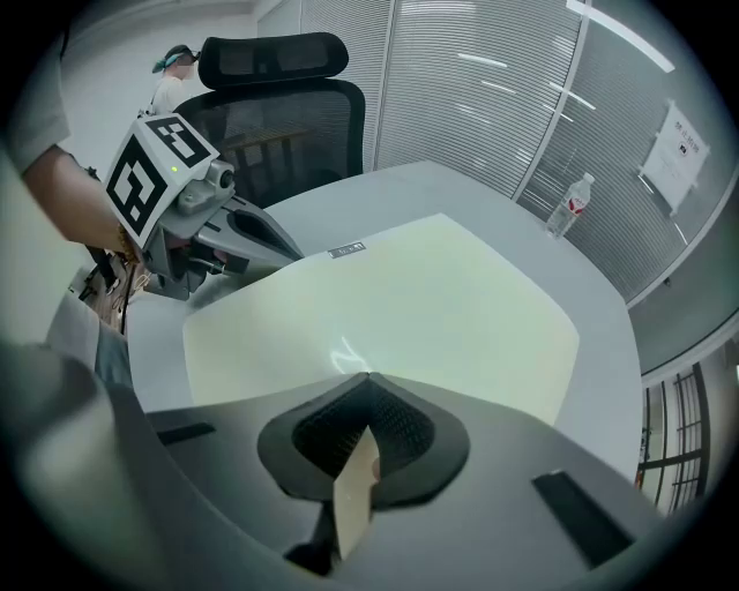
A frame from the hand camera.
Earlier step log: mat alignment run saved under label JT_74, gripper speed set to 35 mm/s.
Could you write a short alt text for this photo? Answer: A fisheye view from a gripper shows a second gripper with black-and-white markers over a table in an office-like room.
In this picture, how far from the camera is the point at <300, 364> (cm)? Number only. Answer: 12.5
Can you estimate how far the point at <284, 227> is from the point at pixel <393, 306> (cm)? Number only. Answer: 23.3
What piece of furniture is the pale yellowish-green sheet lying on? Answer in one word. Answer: Table
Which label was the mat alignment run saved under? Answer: JT_74
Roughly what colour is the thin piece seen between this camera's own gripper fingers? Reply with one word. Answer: Beige
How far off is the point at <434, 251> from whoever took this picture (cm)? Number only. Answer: 18.1
